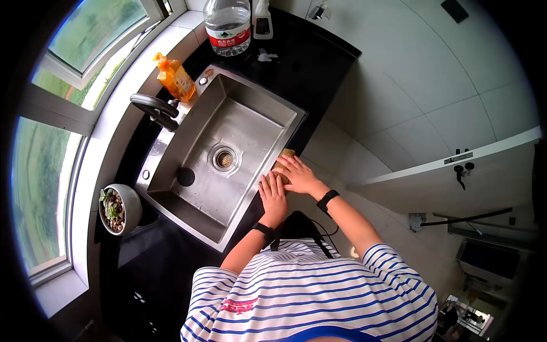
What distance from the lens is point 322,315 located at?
164mm

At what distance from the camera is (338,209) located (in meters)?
0.45

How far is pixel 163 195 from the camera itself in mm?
689

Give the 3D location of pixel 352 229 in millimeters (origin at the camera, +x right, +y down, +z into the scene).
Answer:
(183, 114, 401)

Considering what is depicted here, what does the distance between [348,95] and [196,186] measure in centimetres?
100.4

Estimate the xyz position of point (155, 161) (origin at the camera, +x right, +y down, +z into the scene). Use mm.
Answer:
(-476, -84, 549)

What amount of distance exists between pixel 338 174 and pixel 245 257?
4.058 ft

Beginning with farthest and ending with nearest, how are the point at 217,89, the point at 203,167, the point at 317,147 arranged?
the point at 317,147
the point at 203,167
the point at 217,89

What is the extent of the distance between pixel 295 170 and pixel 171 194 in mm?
614

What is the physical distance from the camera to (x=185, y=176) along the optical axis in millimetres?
732

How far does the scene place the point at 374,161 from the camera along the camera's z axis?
140.3 centimetres

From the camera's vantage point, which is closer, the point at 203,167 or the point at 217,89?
the point at 217,89

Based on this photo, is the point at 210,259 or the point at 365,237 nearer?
the point at 365,237

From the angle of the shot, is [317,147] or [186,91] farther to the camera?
[317,147]

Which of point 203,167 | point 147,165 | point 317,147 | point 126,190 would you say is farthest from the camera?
point 317,147

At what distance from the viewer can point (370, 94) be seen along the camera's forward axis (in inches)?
32.15

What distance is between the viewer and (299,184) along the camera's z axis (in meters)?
0.55

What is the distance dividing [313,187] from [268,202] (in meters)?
0.15

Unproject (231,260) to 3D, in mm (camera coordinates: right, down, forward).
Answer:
(-121, 193, 399)

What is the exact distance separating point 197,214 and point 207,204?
67mm

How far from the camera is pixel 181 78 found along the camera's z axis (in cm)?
44.5

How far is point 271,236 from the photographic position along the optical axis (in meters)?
0.48

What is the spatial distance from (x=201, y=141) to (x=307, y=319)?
2.645 feet
